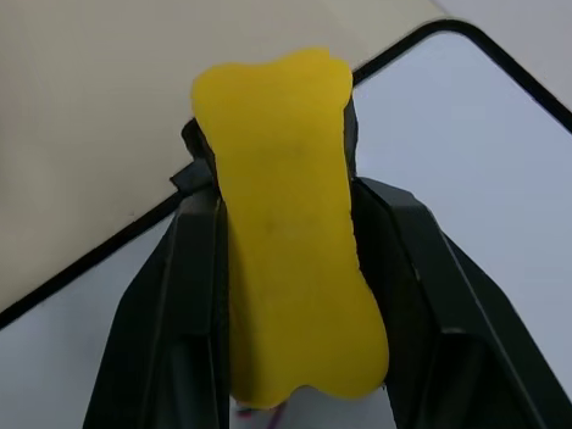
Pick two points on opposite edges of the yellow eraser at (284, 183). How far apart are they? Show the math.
Actual size ≈ 5.8 cm
Opposite edges: (268, 62), (312, 386)
Size in the image = √((312 - 268)² + (386 - 62)²) = 327 px
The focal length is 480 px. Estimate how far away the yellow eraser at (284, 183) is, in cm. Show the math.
Distance from the camera = focal length × actual size / size in the image = 480 × 5.8 / 327 = 8.5 cm
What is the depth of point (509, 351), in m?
0.06
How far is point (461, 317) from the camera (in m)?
0.06
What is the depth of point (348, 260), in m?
0.08
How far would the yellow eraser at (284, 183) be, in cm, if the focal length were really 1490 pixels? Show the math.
Distance from the camera = focal length × actual size / size in the image = 1490 × 5.8 / 327 = 26.4 cm
